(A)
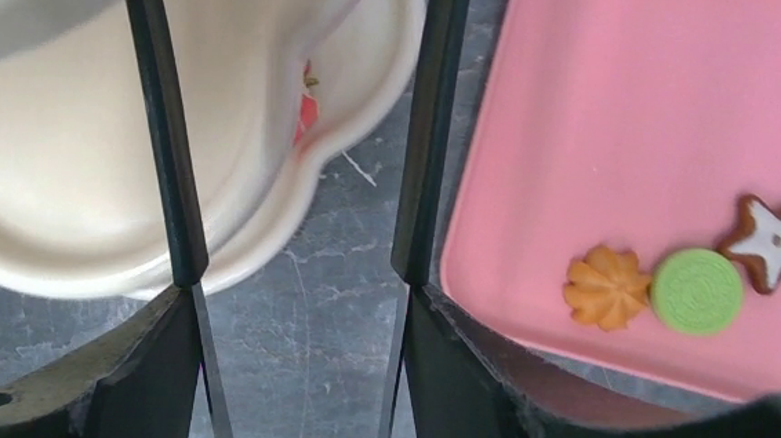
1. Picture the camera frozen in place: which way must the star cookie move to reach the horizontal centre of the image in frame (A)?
left
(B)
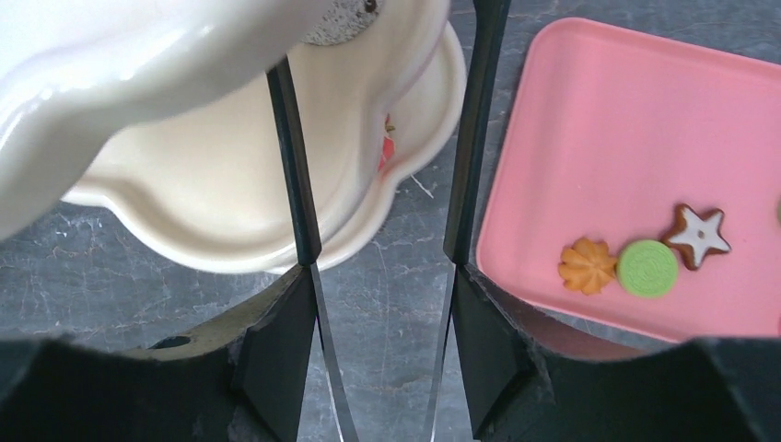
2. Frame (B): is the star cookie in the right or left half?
right
